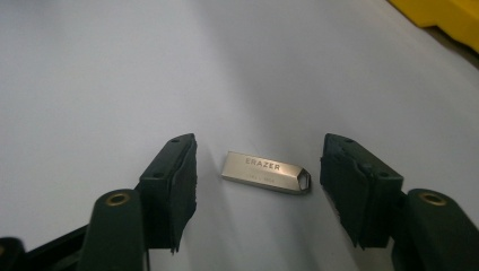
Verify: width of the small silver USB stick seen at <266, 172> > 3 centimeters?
no
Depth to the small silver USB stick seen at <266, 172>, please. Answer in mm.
110
